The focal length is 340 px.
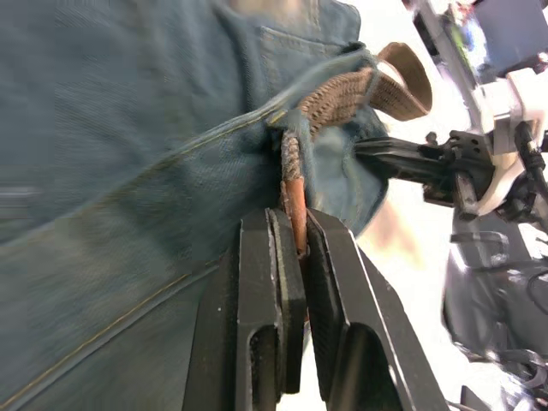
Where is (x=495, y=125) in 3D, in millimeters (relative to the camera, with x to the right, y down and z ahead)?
(148, -53, 224)

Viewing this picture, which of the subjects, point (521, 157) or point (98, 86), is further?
point (521, 157)

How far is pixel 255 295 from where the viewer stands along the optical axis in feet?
0.198

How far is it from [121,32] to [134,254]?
0.105m

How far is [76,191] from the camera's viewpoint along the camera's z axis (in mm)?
125

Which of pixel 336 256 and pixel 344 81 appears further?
pixel 344 81

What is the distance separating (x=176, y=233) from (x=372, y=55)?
185mm

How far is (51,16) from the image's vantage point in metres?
0.140

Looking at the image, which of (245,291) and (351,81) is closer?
(245,291)

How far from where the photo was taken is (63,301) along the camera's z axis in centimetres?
11.3

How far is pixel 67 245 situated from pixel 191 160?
0.203 feet

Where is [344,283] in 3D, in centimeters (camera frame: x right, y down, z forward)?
(1.4, 1.5, 6.4)

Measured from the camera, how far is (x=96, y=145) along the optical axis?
0.445ft

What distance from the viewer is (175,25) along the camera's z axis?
179mm

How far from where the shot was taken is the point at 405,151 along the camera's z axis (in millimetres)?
254

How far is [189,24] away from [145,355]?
0.550 ft

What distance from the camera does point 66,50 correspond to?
0.460 feet

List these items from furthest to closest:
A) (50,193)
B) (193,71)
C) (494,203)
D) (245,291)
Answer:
(494,203)
(193,71)
(50,193)
(245,291)

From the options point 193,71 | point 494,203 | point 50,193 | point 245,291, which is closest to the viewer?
point 245,291

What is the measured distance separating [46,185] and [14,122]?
25 millimetres

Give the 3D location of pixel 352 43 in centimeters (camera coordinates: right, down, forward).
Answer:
(6.0, -12.4, 25.7)

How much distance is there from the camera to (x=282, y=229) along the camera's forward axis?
7.8 centimetres
